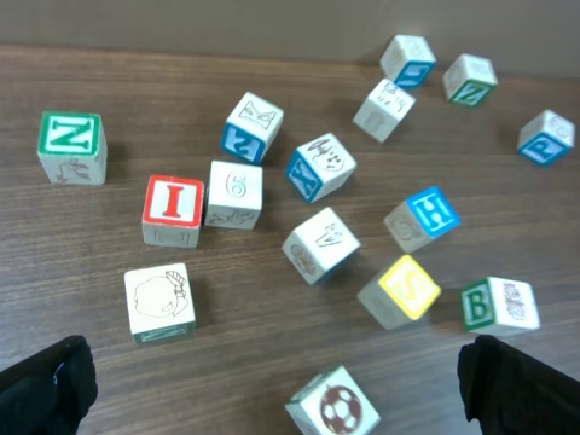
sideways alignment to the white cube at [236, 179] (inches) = 1 to the left
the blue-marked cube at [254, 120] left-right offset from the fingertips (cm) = 2 to the left
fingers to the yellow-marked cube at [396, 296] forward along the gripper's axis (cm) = 11
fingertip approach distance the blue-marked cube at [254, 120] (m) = 0.18
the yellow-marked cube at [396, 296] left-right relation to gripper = right
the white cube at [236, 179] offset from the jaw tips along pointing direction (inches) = 6
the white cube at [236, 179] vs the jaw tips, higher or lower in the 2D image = higher
